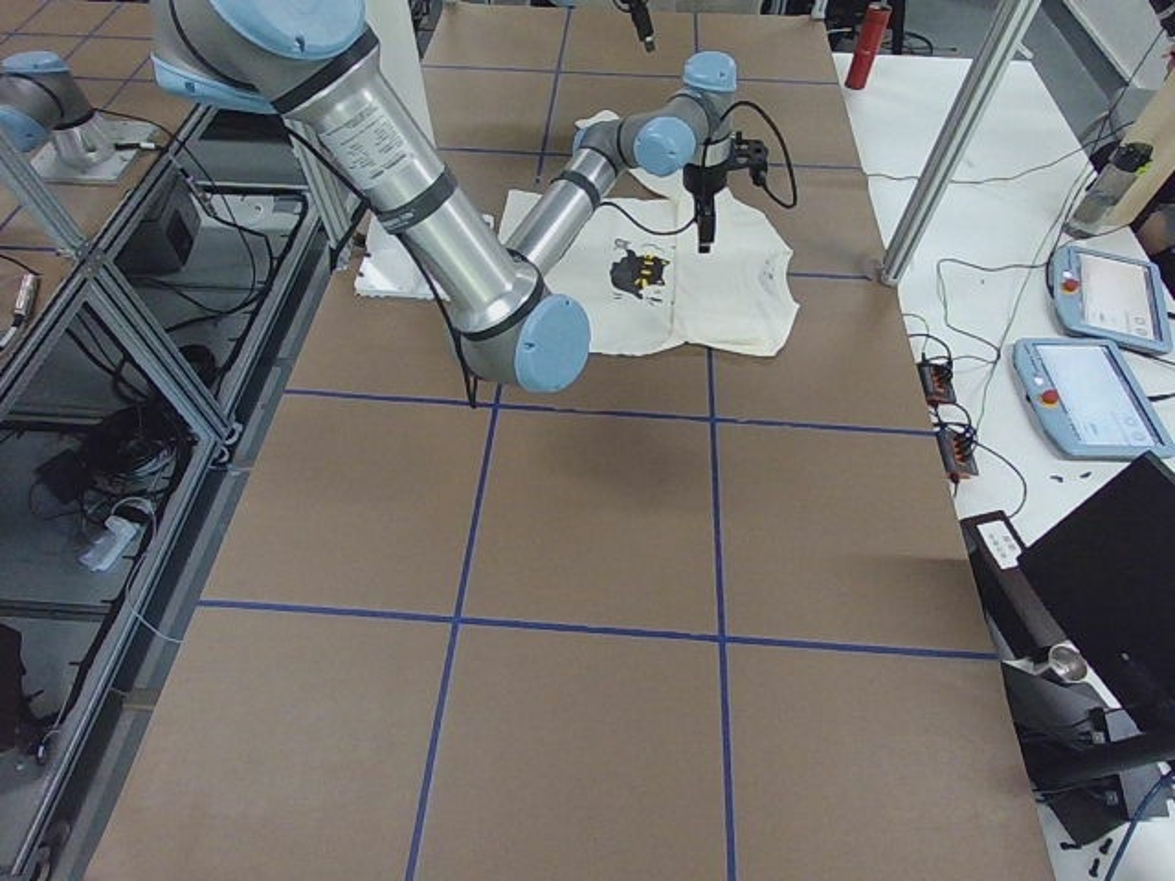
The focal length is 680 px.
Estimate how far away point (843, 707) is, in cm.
95.1
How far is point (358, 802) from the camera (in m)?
0.883
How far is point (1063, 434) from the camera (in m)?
1.304
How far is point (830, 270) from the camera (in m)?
1.469
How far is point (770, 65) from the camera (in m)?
1.968
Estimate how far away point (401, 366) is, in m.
1.309
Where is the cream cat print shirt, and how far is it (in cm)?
(641, 278), 145.2 cm
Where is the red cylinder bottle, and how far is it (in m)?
(872, 32), 1.958 m
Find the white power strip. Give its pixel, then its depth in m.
(105, 553), 1.846 m
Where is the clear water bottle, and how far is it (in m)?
(1109, 184), 1.627 m
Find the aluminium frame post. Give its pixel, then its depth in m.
(1008, 30), 1.021 m
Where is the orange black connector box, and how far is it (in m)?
(939, 384), 1.377 m
